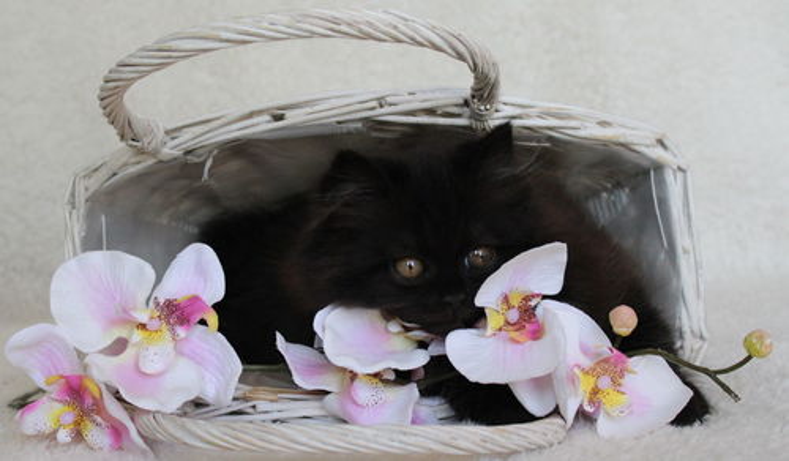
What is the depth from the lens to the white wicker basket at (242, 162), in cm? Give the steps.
Edge pixels: (64, 234), (692, 234)
Actual size across the line of sight ≈ 30.3 cm
Size in the image = 692 − 64 = 628 px
Focal length ≈ 1370 px
Depth = focal length × actual size ÷ size in the image = 1370 × 30.3 ÷ 628 = 66.1 cm
